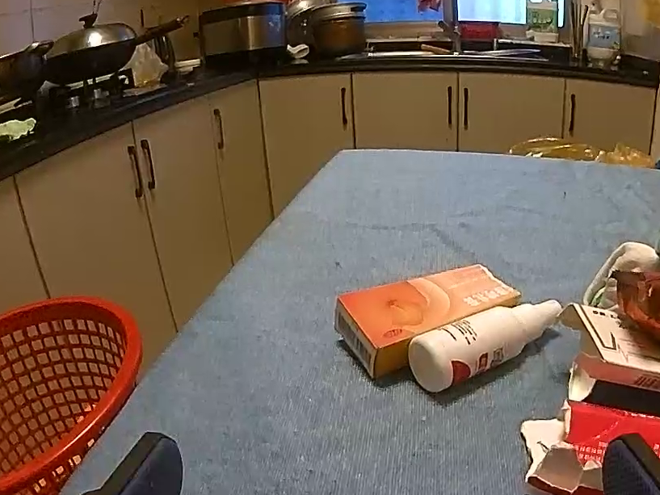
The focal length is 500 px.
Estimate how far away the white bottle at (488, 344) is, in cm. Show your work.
Actual span ≈ 3.0 cm
Edges: (476, 313), (497, 366)
Apparent span = sqrt((497 - 476)^2 + (366 - 313)^2) = 57 px
Depth = focal length * actual span / apparent span = 500 * 3.0 / 57 = 26.3 cm
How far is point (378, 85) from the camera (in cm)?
162.0
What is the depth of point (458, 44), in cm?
185.5
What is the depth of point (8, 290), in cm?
69.6
